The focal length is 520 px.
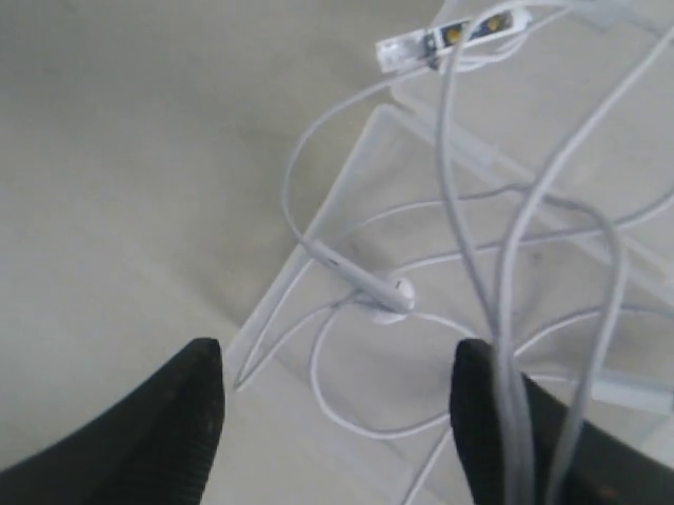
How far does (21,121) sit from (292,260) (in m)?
0.126

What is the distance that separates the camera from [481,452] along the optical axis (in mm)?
100

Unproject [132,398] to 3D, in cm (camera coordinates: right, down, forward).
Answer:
(-3.4, 2.8, 8.8)

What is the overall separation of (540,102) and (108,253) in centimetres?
16.0

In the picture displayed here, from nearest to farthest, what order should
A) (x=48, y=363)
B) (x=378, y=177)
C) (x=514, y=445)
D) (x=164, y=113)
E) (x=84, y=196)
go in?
(x=514, y=445) → (x=378, y=177) → (x=164, y=113) → (x=84, y=196) → (x=48, y=363)

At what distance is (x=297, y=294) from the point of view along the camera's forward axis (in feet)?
0.566

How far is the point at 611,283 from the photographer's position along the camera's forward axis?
5.36 inches

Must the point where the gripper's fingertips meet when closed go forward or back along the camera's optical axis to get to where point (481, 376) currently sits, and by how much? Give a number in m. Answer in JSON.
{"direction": "back", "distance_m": 0.021}

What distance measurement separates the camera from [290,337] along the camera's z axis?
17.7 cm

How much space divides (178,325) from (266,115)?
0.283 feet

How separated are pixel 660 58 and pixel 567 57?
0.020 metres

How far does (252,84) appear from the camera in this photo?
16.5 centimetres

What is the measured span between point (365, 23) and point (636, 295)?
10.3cm

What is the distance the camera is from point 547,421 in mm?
83

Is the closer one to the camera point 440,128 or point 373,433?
point 440,128

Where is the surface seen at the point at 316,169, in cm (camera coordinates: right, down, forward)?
(-0.6, -1.9, 16.1)

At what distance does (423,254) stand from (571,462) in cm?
8.6

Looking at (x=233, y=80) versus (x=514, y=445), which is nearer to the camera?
(x=514, y=445)

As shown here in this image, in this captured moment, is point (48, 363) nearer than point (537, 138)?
No

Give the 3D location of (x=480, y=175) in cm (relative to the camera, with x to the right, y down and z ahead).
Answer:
(4.0, -1.6, 14.3)

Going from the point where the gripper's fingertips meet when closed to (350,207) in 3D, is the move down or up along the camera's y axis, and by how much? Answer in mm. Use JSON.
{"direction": "up", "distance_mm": 41}

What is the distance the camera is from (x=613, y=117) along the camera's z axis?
129 millimetres

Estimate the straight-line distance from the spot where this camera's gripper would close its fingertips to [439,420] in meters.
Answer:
0.055

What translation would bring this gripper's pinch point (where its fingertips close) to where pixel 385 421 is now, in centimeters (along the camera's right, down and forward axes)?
(1.5, 2.8, 4.9)

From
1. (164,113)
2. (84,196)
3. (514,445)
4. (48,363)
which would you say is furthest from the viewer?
(48,363)

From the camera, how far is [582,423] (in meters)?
0.084

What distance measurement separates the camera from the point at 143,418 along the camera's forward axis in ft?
0.269
